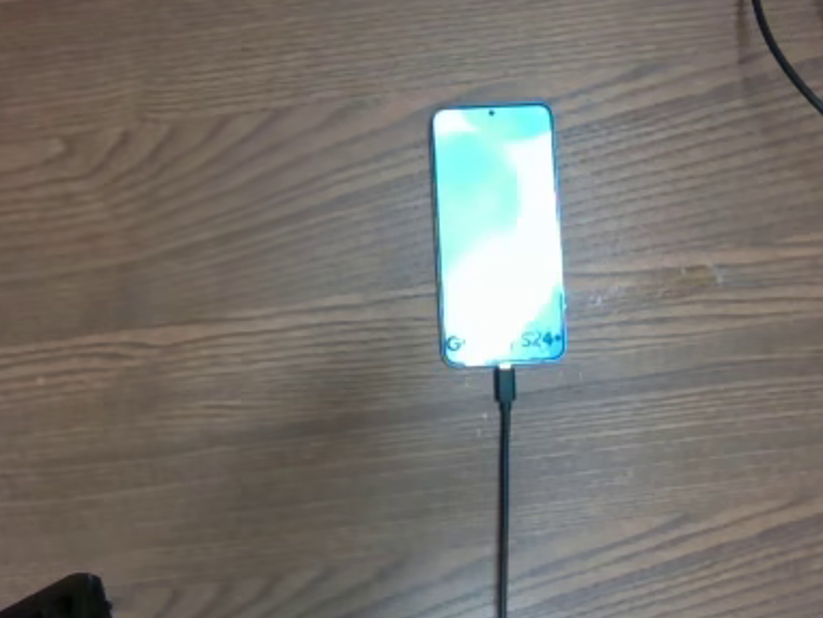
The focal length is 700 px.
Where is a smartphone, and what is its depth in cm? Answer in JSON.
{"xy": [503, 306], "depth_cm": 42.6}
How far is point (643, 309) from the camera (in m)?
0.437
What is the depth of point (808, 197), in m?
0.440
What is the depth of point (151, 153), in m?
0.425
